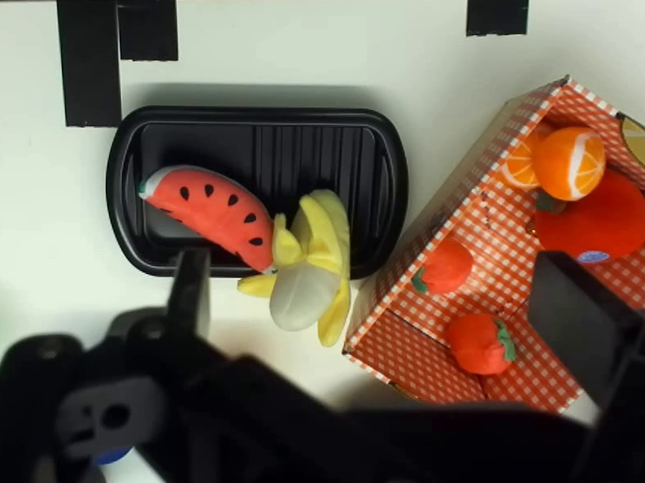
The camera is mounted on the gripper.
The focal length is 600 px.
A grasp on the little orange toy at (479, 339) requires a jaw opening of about 0.05 meters.
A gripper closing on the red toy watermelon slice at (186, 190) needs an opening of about 0.05 meters.
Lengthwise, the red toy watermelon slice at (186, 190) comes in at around 0.11 meters.
